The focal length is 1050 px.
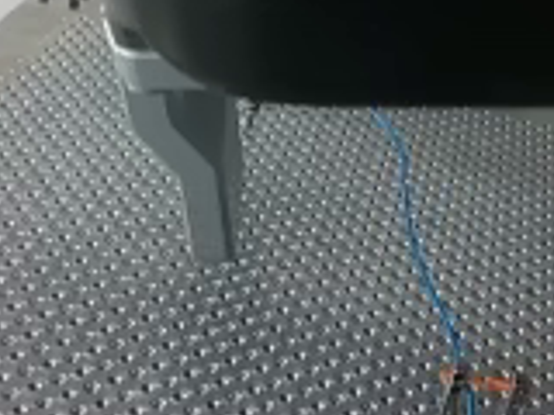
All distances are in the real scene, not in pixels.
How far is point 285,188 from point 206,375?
22.4 centimetres

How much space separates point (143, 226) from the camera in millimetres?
760

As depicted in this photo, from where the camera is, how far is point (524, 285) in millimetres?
766

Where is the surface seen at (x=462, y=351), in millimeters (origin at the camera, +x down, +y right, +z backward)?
(95, 123, -692)

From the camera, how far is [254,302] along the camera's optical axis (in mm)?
706

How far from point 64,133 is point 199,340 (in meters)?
0.26

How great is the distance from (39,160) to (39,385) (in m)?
0.24

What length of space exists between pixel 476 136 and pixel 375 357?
1.103ft

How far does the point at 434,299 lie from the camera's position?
2.412 ft

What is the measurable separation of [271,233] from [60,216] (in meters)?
0.15

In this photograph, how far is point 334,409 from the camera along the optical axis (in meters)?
0.63

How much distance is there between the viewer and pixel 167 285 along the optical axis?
2.328 feet

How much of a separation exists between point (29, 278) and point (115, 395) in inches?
4.76

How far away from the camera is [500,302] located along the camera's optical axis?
2.438ft

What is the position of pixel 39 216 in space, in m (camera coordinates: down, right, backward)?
(0.006, -0.167, -0.753)

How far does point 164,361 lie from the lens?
25.52 inches

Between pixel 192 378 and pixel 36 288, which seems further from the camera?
pixel 36 288

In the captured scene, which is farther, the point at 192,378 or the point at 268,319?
the point at 268,319

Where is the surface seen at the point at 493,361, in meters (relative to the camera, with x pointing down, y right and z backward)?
(0.102, 0.143, -0.689)

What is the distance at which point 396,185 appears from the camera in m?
0.86
